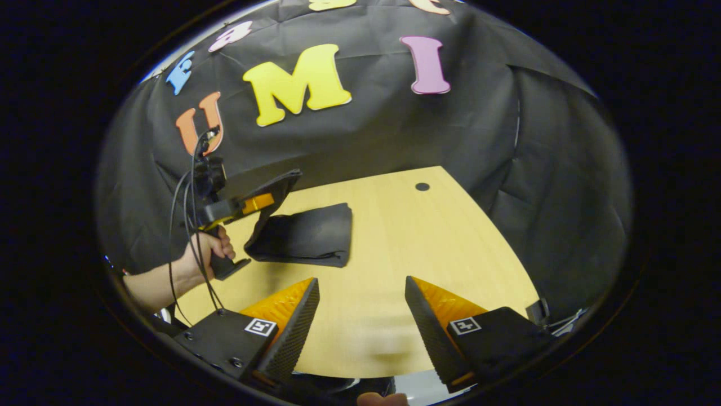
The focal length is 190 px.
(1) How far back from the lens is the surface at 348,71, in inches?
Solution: 18
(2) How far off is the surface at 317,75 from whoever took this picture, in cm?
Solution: 46
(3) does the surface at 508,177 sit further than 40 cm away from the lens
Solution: yes
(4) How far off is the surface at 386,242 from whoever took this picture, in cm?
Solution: 46
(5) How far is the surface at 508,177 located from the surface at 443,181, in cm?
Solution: 37
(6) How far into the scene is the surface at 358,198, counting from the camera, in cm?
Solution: 65
